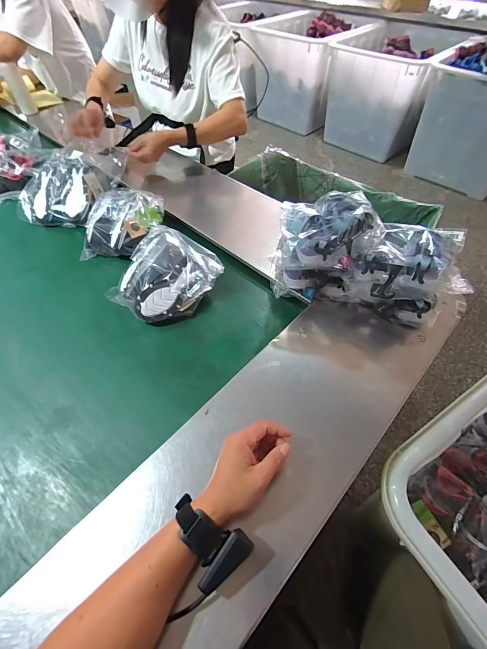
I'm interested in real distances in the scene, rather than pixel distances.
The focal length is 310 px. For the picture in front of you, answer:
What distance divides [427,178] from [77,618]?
2715 mm

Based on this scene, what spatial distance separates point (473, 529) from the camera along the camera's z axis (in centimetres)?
62.4

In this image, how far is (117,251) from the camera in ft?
2.485

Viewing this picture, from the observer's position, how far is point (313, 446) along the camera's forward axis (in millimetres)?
477

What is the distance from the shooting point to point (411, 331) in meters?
0.622

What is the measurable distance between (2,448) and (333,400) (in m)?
0.551

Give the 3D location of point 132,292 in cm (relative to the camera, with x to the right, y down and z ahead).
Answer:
(-23.7, -6.8, 65.0)

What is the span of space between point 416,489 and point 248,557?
44.4 centimetres

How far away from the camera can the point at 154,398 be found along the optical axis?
55.8 cm

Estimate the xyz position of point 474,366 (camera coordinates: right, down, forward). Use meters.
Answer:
(1.038, 0.190, 1.376)

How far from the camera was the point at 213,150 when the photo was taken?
3.705 feet

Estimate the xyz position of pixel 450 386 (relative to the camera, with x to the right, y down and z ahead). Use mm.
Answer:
(921, 276, 1364)

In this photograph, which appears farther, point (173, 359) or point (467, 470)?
point (467, 470)

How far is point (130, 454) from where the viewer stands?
0.500m

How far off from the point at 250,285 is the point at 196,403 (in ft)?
1.001

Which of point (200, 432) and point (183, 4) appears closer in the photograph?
point (200, 432)

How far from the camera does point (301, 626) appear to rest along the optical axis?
17.66 inches

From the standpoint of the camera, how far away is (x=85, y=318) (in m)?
0.662

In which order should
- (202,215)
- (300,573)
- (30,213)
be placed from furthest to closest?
(202,215) → (30,213) → (300,573)

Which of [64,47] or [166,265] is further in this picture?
[64,47]

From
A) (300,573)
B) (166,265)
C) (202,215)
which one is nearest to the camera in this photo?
(300,573)

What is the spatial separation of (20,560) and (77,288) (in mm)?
518

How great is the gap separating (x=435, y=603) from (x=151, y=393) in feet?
1.987
